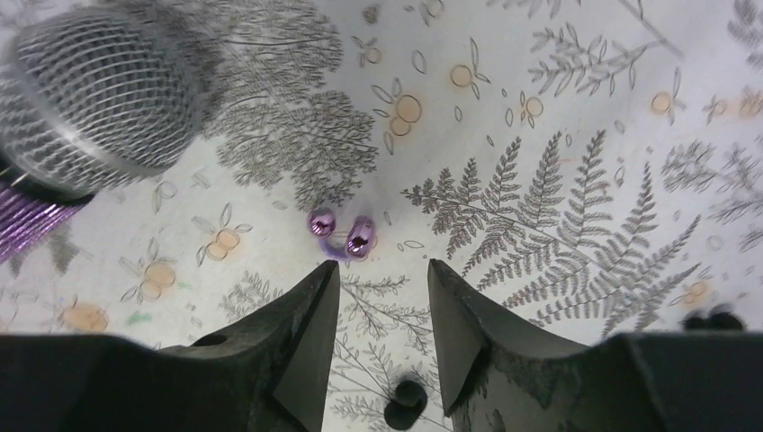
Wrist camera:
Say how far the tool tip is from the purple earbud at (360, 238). roughly 1.9 cm
